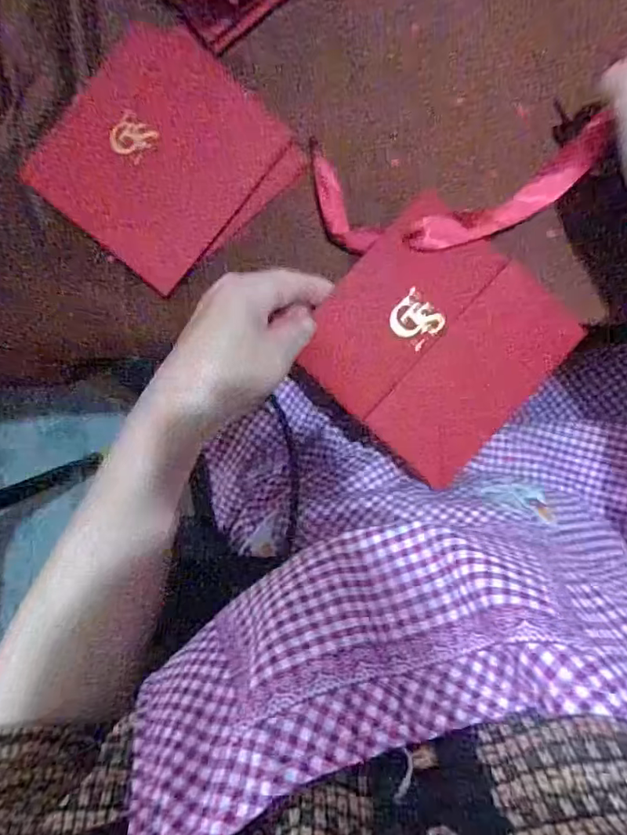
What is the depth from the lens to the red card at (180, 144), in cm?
37.5
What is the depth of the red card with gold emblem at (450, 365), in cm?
34.6
